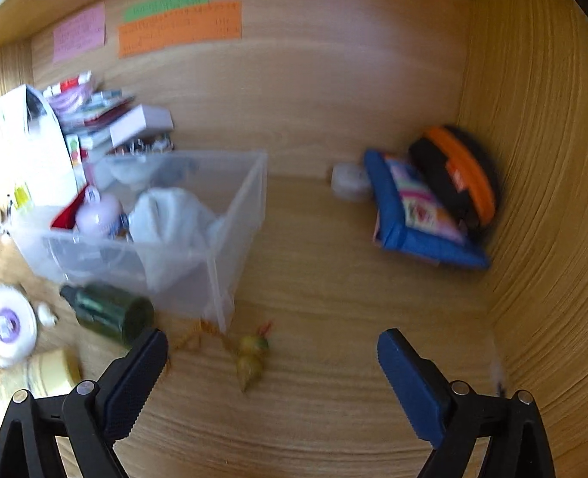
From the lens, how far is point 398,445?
0.395ft

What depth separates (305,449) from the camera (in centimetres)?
11.9

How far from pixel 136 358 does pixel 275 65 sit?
1.192 ft

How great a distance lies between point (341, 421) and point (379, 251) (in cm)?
18.0

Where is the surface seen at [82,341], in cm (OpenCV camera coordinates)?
(-16.8, 7.9, 15.0)

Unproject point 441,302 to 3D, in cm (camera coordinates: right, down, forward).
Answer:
(14.4, 5.7, 22.2)

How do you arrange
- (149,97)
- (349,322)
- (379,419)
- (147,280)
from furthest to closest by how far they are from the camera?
(149,97), (349,322), (147,280), (379,419)

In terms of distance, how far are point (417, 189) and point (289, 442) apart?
0.254 meters

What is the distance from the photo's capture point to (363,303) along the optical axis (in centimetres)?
21.5

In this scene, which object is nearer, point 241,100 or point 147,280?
point 147,280

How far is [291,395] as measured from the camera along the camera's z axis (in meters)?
0.148

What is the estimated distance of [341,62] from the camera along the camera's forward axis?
0.964ft

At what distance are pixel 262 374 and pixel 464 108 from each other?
40.1cm

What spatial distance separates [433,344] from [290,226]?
19.0cm

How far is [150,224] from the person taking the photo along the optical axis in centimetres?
19.4

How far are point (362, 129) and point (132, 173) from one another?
0.322 m

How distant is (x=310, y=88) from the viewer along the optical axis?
321 mm

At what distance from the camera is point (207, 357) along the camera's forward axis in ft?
0.534

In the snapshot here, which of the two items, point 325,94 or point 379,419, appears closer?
point 379,419

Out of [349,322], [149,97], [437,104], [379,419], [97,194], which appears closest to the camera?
[379,419]

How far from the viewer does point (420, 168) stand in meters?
0.285

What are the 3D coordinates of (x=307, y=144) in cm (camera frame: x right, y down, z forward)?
(2.1, -13.9, 37.1)

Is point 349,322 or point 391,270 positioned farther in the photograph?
point 391,270
